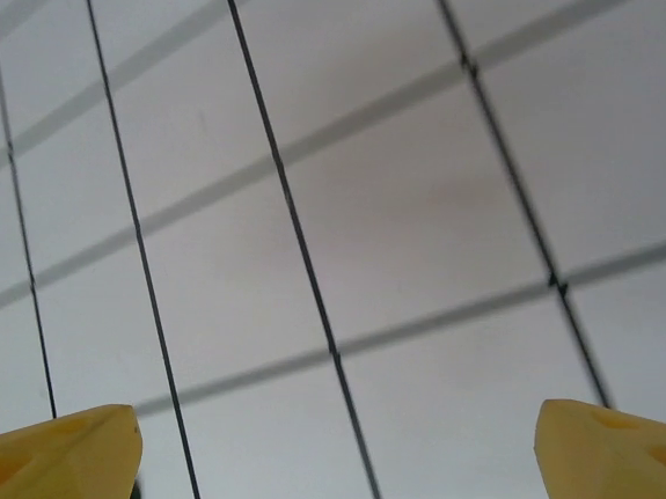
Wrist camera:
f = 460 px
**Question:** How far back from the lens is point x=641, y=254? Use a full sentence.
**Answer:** Seen from the camera, point x=641, y=254 lies at a depth of 169 mm.

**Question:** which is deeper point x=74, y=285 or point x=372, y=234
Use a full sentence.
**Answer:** In terms of distance to the camera, between point x=74, y=285 and point x=372, y=234 the larger belongs to point x=74, y=285.

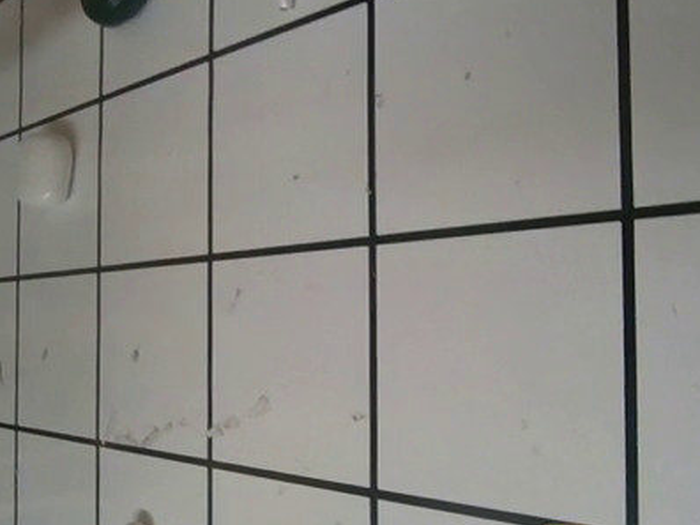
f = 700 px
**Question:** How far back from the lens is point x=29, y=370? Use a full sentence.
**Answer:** Seen from the camera, point x=29, y=370 lies at a depth of 451 mm.

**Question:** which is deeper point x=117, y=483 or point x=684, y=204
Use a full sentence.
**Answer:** In terms of distance to the camera, between point x=117, y=483 and point x=684, y=204 the larger belongs to point x=117, y=483.

